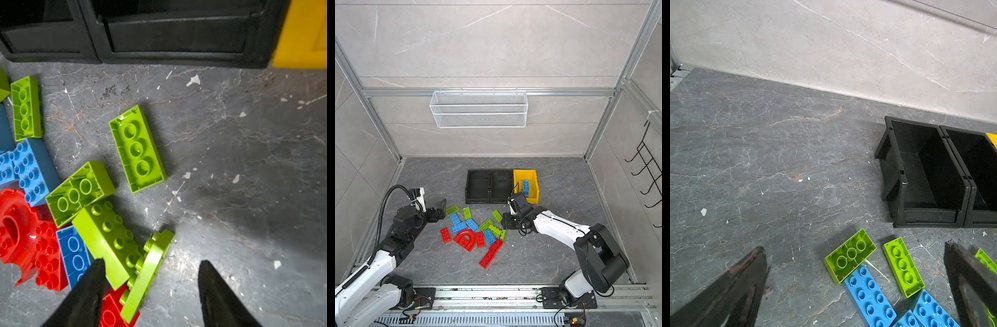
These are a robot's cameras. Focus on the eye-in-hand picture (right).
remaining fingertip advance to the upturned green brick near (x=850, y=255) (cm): 10.2
